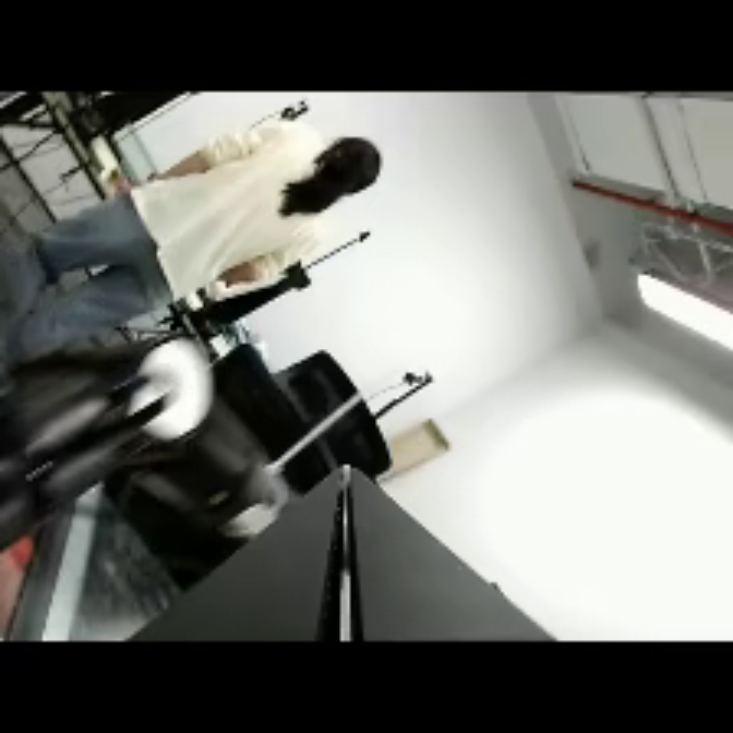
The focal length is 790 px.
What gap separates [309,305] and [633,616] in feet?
7.292

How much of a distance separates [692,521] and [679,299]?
3.377ft

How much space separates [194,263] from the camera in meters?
2.334

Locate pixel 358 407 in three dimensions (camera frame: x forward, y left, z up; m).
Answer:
(1.765, -0.038, -0.064)

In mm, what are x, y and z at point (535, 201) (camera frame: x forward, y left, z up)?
(4335, -1069, 982)

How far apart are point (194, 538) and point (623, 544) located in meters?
2.573

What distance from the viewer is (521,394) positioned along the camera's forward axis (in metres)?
4.703

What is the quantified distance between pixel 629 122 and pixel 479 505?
2.020 metres

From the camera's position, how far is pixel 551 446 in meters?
4.302

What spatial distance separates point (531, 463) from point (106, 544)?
11.373 feet

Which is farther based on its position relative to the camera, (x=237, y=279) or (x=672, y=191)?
(x=672, y=191)

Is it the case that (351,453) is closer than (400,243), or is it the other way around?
(351,453)

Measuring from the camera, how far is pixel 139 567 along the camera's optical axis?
116.2 cm

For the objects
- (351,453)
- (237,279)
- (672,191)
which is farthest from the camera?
(672,191)

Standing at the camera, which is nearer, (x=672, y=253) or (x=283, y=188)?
(x=283, y=188)

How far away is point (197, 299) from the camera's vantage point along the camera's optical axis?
106.11 inches

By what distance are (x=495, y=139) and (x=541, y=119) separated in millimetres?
264

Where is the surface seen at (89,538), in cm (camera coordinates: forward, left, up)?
(104.5, 33.4, -21.2)

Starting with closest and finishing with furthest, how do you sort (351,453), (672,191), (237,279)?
(351,453) → (237,279) → (672,191)

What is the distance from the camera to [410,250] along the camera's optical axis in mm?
4298

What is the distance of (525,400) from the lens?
15.265 feet

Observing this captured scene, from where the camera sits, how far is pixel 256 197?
7.571ft

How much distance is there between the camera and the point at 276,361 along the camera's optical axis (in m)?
4.405
